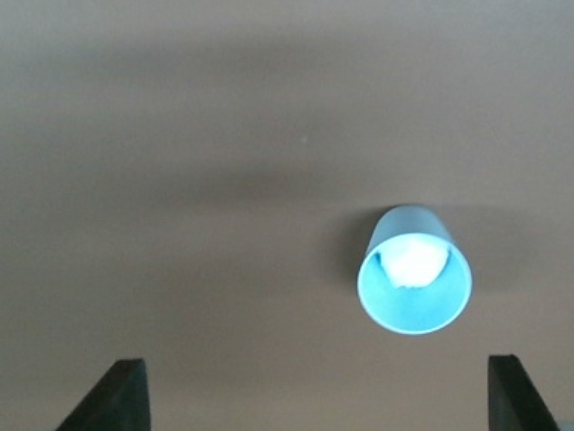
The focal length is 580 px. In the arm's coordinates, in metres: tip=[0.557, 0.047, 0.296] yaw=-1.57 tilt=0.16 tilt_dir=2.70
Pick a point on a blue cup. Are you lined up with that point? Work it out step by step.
Blue cup: pixel (416, 282)
Where the gripper would land: (366, 131)
Error right in the image: about 0.040 m
Error up in the image: about -0.111 m
Image right, in the arm's axes = (cos(yaw), sin(yaw)) = (cos(-1.57), sin(-1.57)) = (0.001, -1.000)
Image up, in the arm's axes = (-sin(yaw), cos(yaw)) = (1.000, 0.001)
Move = error right * image right + error up * image up = 0.040 * (0.001, -1.000) + (-0.111) * (1.000, 0.001) = (-0.111, -0.040) m
New position = tip + move = (0.557, 0.047) + (-0.111, -0.040) = (0.446, 0.007) m
Distance to move = sqrt((-0.111)^2 + (-0.040)^2) = 0.118 m
Lined up (within 0.02 m)? 0.118 >= 0.02, so no
